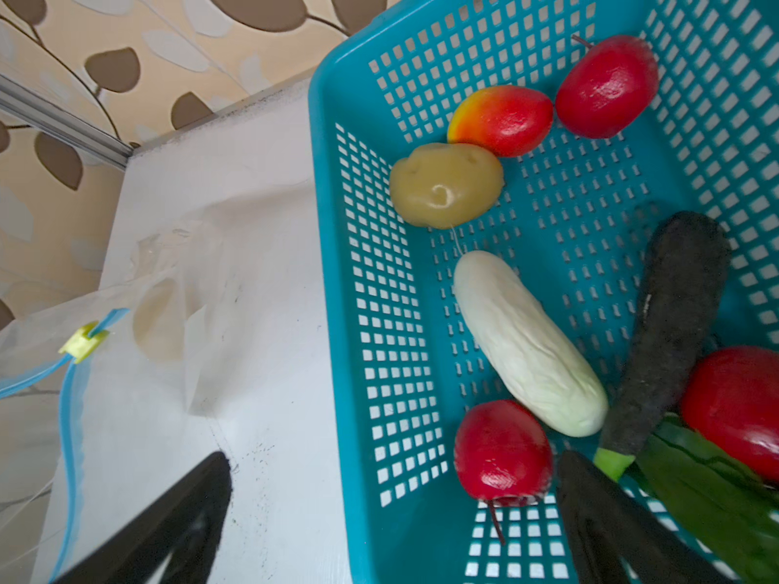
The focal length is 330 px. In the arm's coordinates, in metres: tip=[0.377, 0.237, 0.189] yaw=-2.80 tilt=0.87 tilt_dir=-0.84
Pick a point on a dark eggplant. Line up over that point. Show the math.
Dark eggplant: at (669, 324)
Spot straight below the gripper: (472, 434)
Error right in the image ≈ 0.111 m
Error up in the image ≈ 0.056 m
Image right, in the arm's axes = (cos(yaw), sin(yaw)) = (cos(-2.80), sin(-2.80)) = (-0.942, -0.335)
Image up, in the arm's axes = (-sin(yaw), cos(yaw)) = (0.335, -0.942)
Move = error right × image right + error up × image up = 0.111 × (-0.942, -0.335) + 0.056 × (0.335, -0.942) = (-0.086, -0.090) m
Goal = tip + move = (0.377, 0.237) + (-0.086, -0.090) = (0.291, 0.147) m
Length of the move = √((-0.086)² + (-0.090)²) = 0.124 m
Lined up to begin with (within 0.02 m)? 0.124 ≥ 0.02, so no
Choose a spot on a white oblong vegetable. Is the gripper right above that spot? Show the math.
White oblong vegetable: at (528, 343)
Spot straight below the gripper: (472, 434)
Error right in the image ≈ 0.037 m
Error up in the image ≈ 0.050 m
Image right, in the arm's axes = (cos(yaw), sin(yaw)) = (cos(-2.80), sin(-2.80)) = (-0.942, -0.335)
Image up, in the arm's axes = (-sin(yaw), cos(yaw)) = (0.335, -0.942)
Move = error right × image right + error up × image up = 0.037 × (-0.942, -0.335) + 0.050 × (0.335, -0.942) = (-0.018, -0.059) m
Goal = tip + move = (0.377, 0.237) + (-0.018, -0.059) = (0.359, 0.178) m
Length of the move = √((-0.018)² + (-0.059)²) = 0.062 m
Lined up (within 0.02 m)? 0.062 ≥ 0.02, so no
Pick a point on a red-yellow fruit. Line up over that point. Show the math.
Red-yellow fruit: at (502, 118)
Spot straight below the gripper: (472, 434)
Error right in the image ≈ 0.039 m
Error up in the image ≈ 0.210 m
Image right, in the arm's axes = (cos(yaw), sin(yaw)) = (cos(-2.80), sin(-2.80)) = (-0.942, -0.335)
Image up, in the arm's axes = (-sin(yaw), cos(yaw)) = (0.335, -0.942)
Move = error right × image right + error up × image up = 0.039 × (-0.942, -0.335) + 0.210 × (0.335, -0.942) = (0.034, -0.211) m
Goal = tip + move = (0.377, 0.237) + (0.034, -0.211) = (0.411, 0.026) m
Length of the move = √(0.034² + (-0.211)²) = 0.214 m
Lined up to begin with (within 0.02 m)? 0.214 ≥ 0.02, so no
